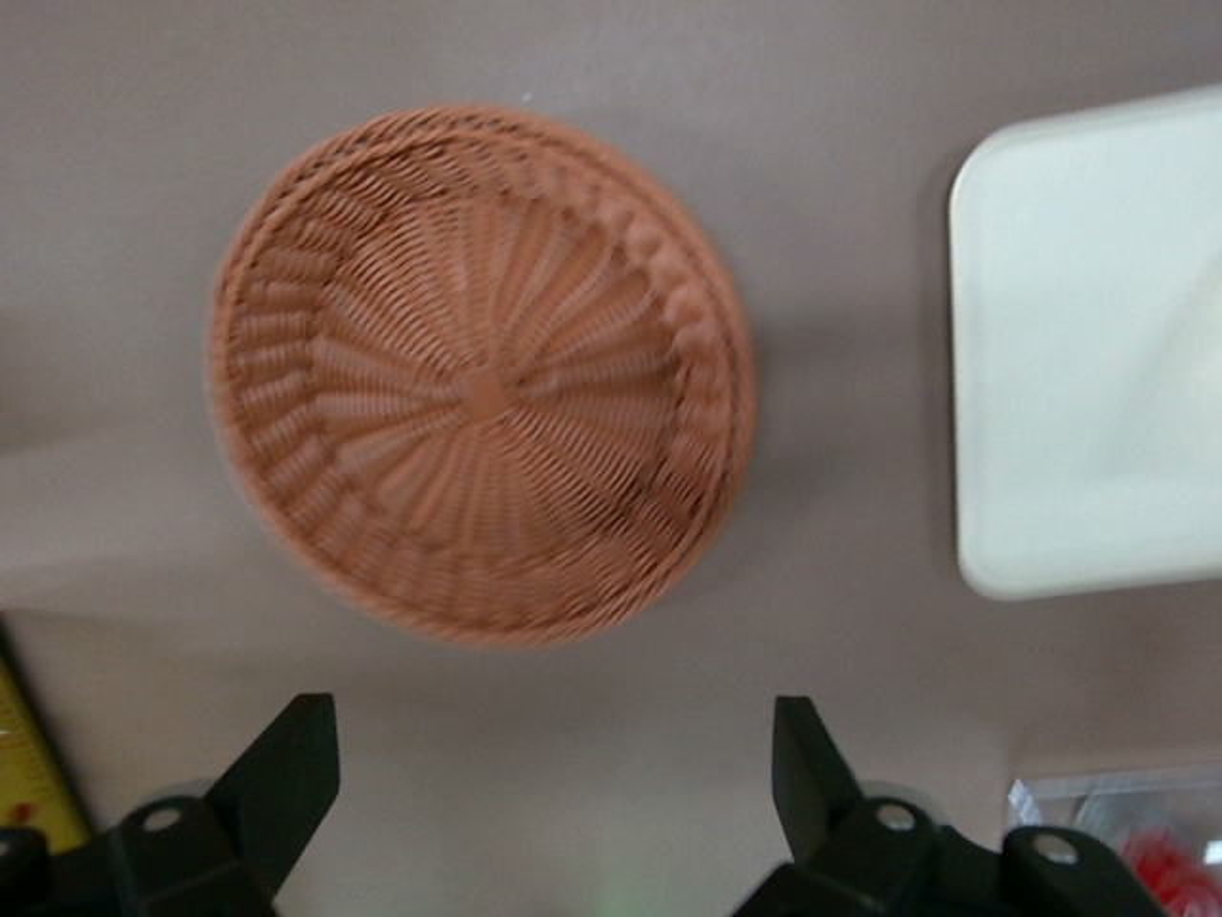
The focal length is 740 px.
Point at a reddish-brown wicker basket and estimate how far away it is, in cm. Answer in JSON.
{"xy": [482, 367], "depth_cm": 42.7}
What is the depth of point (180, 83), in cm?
40.0
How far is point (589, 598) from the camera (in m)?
0.439
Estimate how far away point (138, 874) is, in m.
0.093
